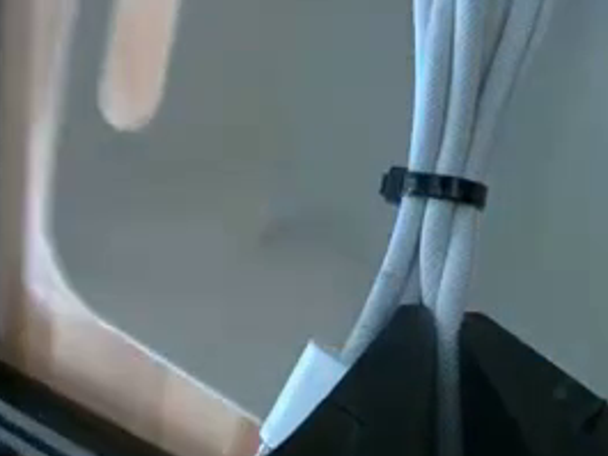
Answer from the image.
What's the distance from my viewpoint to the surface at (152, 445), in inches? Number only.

12.0

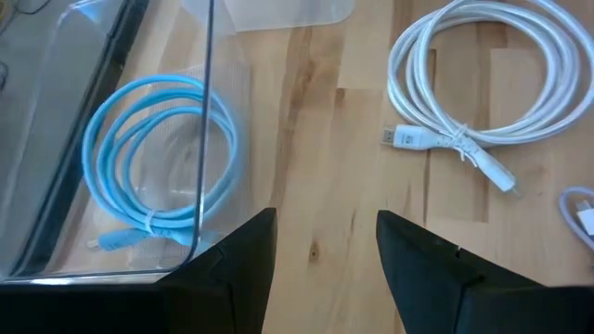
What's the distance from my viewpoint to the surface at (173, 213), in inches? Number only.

9.7

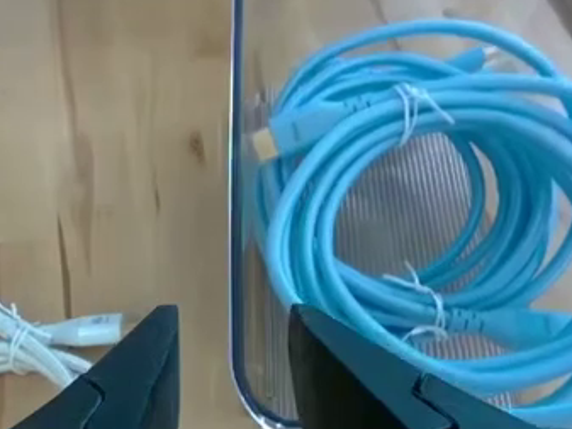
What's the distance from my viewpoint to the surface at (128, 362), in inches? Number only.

3.0

